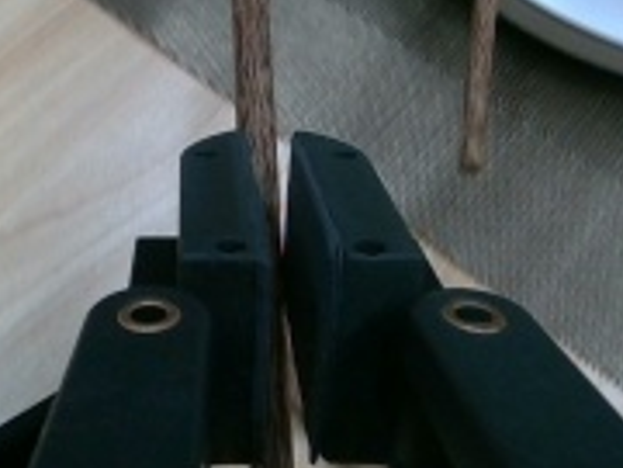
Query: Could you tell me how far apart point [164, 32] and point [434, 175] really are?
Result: roughly 8.8 cm
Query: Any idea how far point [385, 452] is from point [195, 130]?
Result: roughly 13.5 cm
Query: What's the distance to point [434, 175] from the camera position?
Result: roughly 20.8 cm
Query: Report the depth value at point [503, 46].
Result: roughly 23.2 cm
